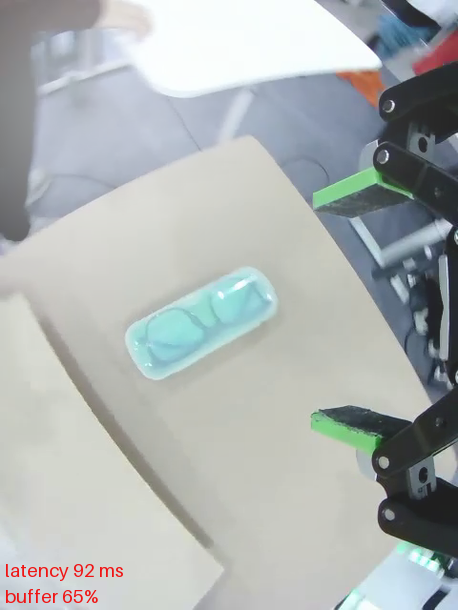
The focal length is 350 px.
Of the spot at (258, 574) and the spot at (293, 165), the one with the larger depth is the spot at (293, 165).
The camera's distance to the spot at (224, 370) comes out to 35.8 cm.
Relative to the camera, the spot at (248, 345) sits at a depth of 37.1 cm.
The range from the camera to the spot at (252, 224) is 40.9 cm.
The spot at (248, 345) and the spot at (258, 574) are 27.6 cm apart.
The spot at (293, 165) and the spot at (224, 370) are 147.1 cm apart.
